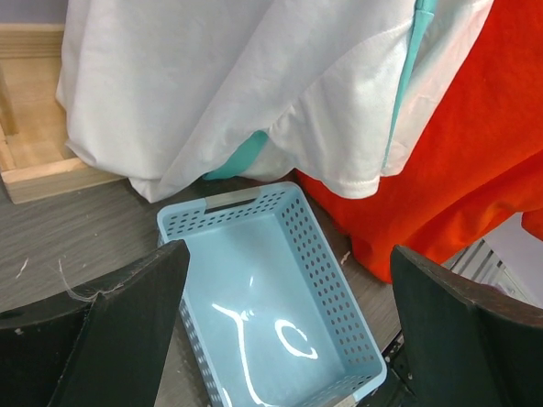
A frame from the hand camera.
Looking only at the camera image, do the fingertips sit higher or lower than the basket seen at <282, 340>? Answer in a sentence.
The fingertips are higher in the camera image.

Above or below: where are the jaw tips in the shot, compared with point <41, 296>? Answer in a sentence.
In the shot, the jaw tips are above point <41, 296>.

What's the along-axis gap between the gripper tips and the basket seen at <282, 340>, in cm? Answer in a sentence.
It's 9.3 centimetres.

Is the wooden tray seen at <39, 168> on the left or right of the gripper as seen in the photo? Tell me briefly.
Confirmed: left.

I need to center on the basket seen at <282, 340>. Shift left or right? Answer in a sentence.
I'm going with left.

